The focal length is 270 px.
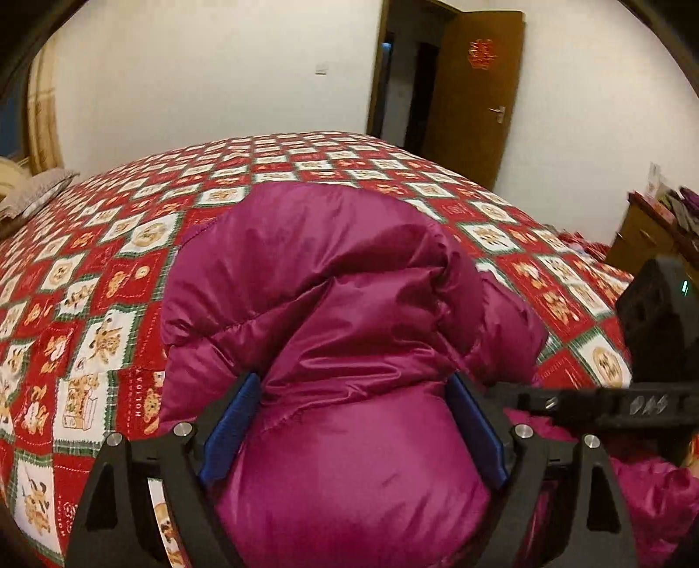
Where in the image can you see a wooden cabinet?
(647, 232)

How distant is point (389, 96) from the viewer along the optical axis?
3.071 m

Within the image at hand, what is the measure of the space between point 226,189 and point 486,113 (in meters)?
2.270

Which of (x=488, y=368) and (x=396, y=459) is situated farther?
(x=488, y=368)

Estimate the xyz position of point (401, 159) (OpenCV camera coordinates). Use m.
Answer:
(0.135, -0.401, 0.677)

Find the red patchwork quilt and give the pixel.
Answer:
(109, 262)

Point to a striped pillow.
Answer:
(39, 188)

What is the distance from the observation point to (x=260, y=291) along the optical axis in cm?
11.2

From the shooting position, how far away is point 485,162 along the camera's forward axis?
1872 millimetres

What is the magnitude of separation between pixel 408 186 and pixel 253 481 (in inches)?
20.43

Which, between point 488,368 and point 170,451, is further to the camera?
point 488,368

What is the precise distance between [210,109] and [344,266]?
2.076 m

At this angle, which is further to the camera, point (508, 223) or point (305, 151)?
point (305, 151)

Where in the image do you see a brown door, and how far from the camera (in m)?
(472, 96), 1.667 m

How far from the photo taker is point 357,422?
8.5cm

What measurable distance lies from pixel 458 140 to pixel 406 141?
195.4 centimetres

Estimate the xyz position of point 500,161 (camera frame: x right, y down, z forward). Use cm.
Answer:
(121.9, -116.7, 176.8)

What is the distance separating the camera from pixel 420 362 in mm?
108

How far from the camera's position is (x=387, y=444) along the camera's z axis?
7.7cm

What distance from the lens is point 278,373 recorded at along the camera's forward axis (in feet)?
0.338

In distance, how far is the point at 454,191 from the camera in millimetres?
502

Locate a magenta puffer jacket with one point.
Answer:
[350, 306]
